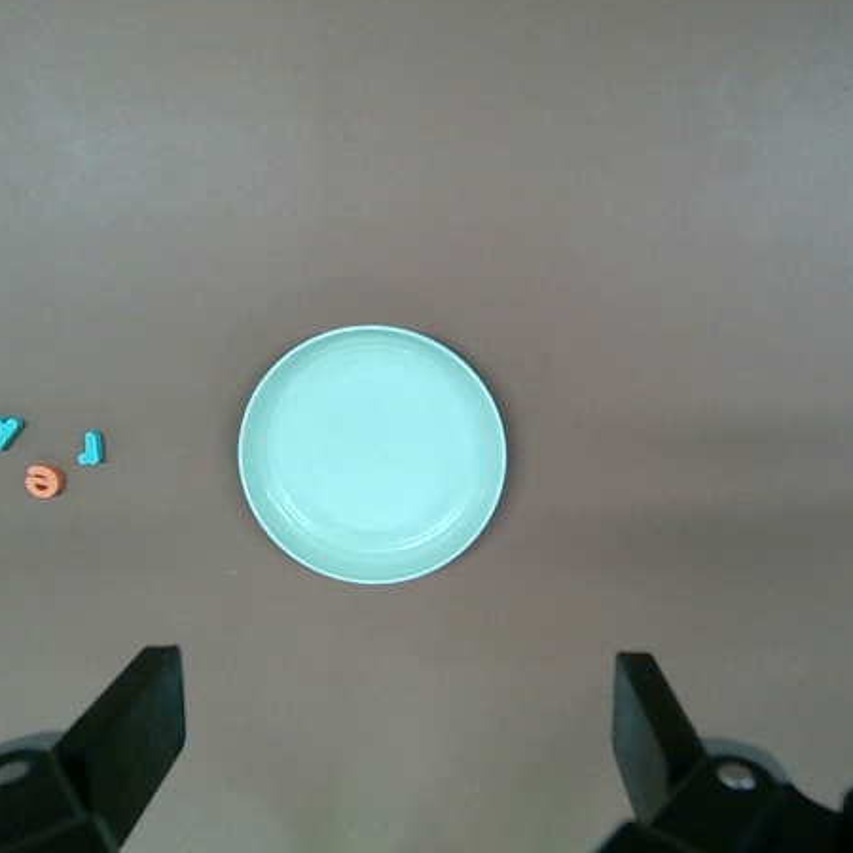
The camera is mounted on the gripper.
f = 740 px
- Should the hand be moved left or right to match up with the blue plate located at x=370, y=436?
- Left
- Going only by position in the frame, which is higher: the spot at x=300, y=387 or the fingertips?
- The spot at x=300, y=387
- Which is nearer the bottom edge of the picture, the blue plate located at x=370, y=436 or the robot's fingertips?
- The robot's fingertips
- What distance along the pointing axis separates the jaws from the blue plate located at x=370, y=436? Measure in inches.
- Approx. 15.9 inches
